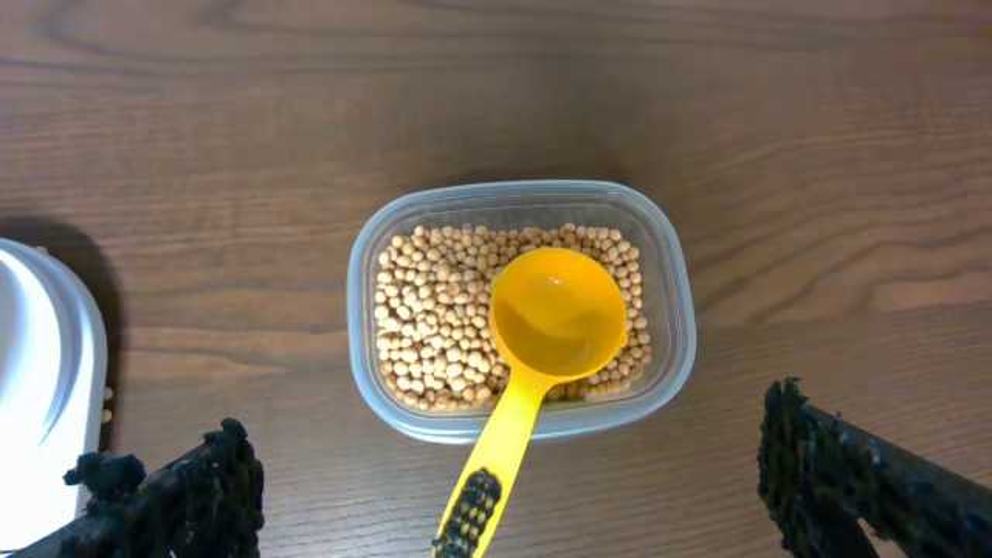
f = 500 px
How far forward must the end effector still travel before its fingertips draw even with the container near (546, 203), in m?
Around 0.178 metres.

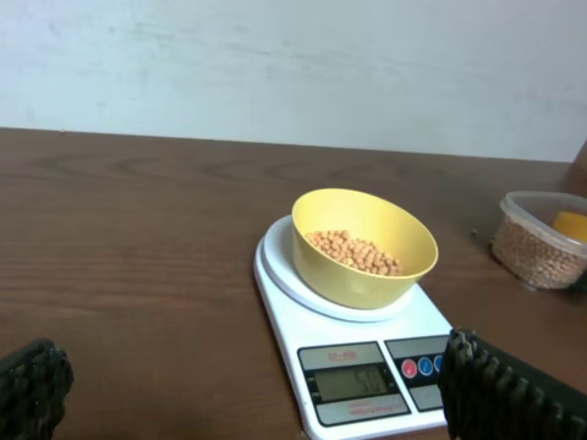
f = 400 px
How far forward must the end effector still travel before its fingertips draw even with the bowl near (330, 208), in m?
Around 0.268 metres.

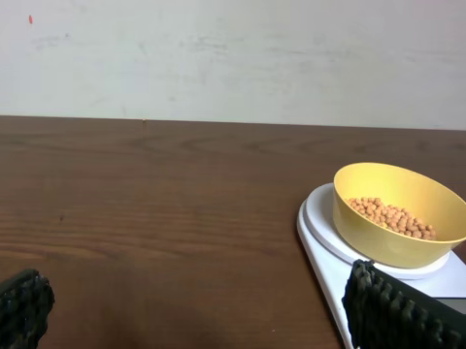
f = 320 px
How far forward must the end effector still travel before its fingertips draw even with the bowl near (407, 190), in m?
Around 0.223 metres.

